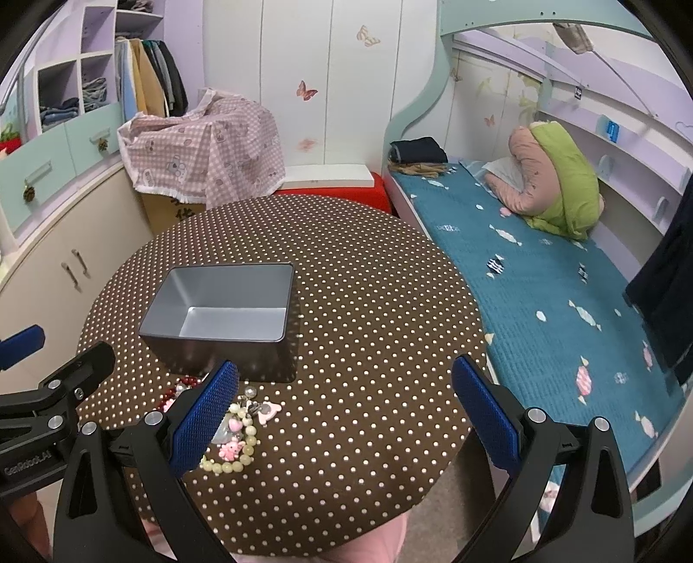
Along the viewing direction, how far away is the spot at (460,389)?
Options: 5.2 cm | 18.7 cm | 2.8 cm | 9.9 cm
9.9 cm

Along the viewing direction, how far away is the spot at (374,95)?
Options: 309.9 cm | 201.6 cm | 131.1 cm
131.1 cm

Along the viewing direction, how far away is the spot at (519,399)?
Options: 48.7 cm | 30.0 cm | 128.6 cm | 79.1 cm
48.7 cm

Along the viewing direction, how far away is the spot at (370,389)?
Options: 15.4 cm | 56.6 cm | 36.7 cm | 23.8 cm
23.8 cm

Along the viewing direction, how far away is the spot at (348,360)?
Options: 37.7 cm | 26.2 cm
26.2 cm

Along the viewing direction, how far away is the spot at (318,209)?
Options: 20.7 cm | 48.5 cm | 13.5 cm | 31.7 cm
48.5 cm

